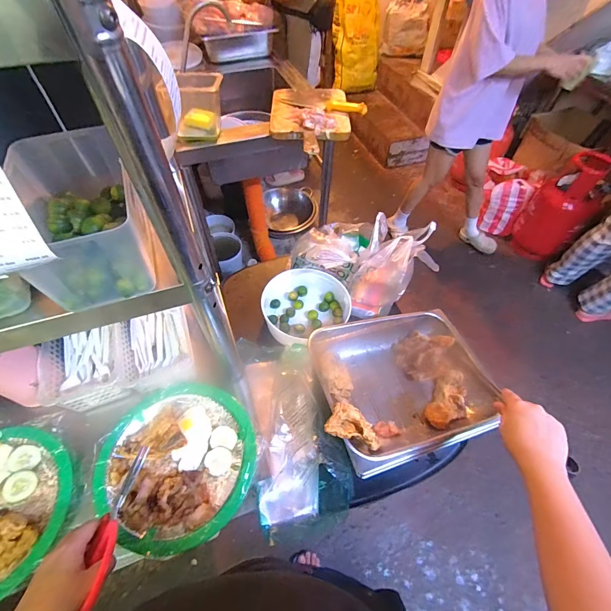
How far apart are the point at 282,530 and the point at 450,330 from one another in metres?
0.876

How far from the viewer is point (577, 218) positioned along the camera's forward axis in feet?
5.359

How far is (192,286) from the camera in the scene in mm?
422

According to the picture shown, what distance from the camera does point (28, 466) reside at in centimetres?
54.1

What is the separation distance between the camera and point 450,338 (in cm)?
71.0

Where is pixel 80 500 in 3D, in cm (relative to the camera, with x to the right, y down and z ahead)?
(-35.8, 30.9, 53.3)

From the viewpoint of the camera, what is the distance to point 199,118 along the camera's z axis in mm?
973

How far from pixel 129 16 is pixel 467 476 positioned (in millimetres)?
1510

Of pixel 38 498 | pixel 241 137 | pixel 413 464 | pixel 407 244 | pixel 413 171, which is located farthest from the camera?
pixel 413 171

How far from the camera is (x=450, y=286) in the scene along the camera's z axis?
180.3 centimetres

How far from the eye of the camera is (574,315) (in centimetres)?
170.3

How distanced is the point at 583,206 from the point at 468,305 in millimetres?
686

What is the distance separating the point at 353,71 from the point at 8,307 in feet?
9.021

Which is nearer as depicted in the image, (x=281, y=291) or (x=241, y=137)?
(x=281, y=291)

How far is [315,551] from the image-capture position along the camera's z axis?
110.2 centimetres

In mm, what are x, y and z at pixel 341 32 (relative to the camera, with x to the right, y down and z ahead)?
(249, -1882, 2321)

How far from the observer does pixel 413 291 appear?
182.5cm

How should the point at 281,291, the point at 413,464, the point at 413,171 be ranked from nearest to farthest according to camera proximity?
the point at 413,464 → the point at 281,291 → the point at 413,171

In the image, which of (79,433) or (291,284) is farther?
(291,284)

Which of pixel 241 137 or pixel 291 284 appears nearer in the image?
pixel 291 284

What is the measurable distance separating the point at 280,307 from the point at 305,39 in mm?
1396

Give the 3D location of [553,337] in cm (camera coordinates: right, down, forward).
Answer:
(125.2, 16.3, 169.5)

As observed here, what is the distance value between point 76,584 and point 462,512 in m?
1.254
